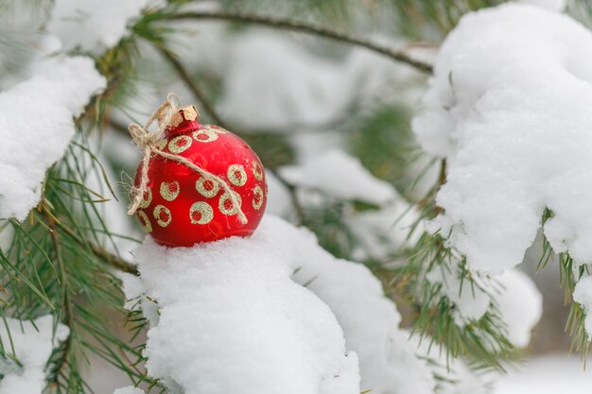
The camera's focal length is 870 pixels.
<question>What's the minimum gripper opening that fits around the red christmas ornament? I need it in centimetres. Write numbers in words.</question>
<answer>Six centimetres</answer>
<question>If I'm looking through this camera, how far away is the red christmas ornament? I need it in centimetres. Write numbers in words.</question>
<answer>Thirty-eight centimetres</answer>
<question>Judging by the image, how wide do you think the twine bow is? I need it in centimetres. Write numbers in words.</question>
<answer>Five centimetres</answer>
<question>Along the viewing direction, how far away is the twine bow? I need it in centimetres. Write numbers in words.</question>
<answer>Thirty-nine centimetres</answer>
